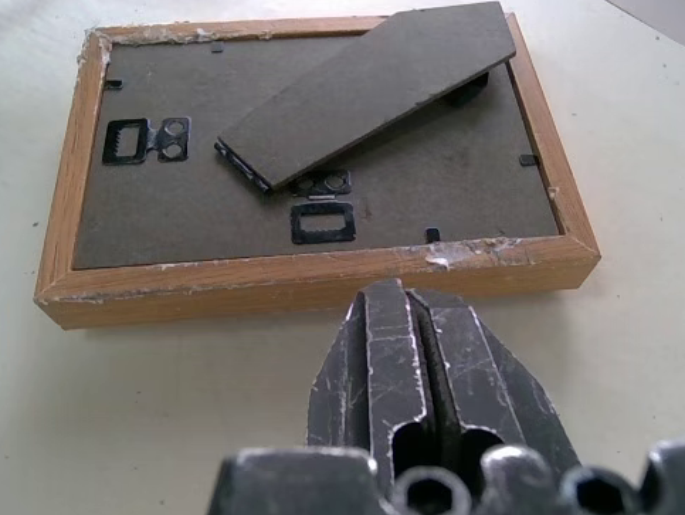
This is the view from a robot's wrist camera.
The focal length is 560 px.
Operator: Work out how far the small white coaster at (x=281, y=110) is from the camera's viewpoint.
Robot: I can't answer that: there isn't a small white coaster in the photo.
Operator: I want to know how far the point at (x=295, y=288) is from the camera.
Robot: Around 157 mm.
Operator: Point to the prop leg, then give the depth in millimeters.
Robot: (x=366, y=91), 186 mm
